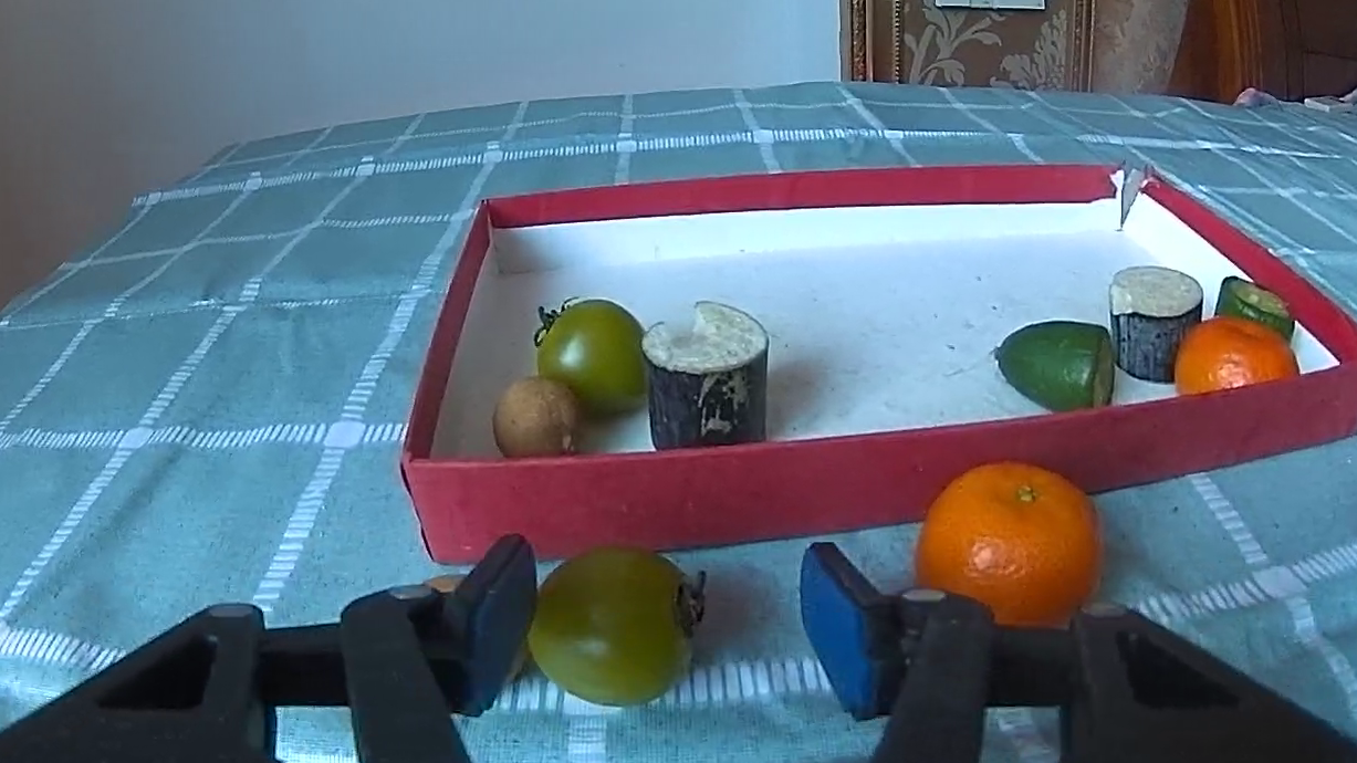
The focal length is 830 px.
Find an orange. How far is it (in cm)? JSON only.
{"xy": [1010, 543], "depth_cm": 15.7}
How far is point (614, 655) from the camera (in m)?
0.148
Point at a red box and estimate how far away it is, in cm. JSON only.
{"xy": [897, 479], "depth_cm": 19.2}
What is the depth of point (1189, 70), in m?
1.034
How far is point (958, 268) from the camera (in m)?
0.335
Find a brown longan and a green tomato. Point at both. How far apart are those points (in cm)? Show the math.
Brown longan: at (538, 416), depth ~ 21.9 cm
Green tomato: at (590, 355), depth ~ 23.8 cm
Offset across the image ~ 2.0 cm
Depth offset = 23.8 - 21.9 = 1.9 cm
Total distance = sqrt(offset across the image**2 + depth offset**2) = sqrt(2.0**2 + 1.9**2) = 2.8 cm
